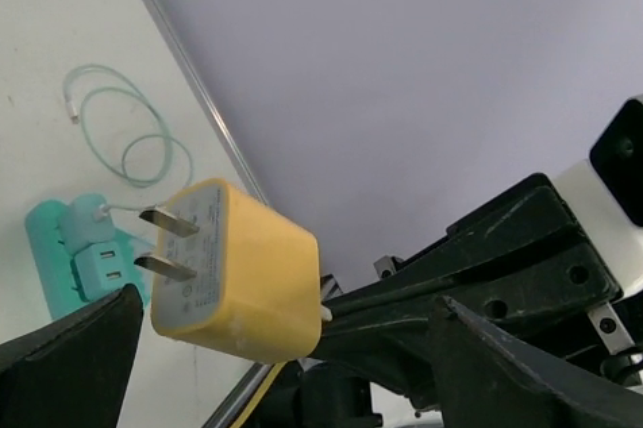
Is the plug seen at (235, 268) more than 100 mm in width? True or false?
false
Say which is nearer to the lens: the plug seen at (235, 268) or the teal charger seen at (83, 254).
plug
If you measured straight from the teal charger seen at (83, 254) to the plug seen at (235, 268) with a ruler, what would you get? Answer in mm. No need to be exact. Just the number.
345
